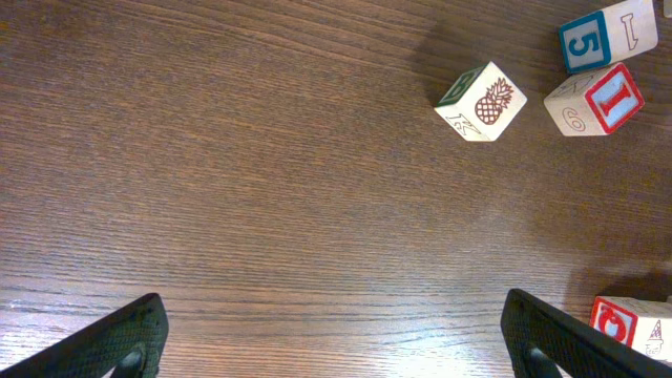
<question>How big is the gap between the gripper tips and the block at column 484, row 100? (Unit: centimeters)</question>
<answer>It's 14.1 centimeters.</answer>
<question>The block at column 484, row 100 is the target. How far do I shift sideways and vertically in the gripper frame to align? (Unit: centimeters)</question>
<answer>The gripper should go 7.9 centimeters to the right and 3.6 centimeters up.</answer>
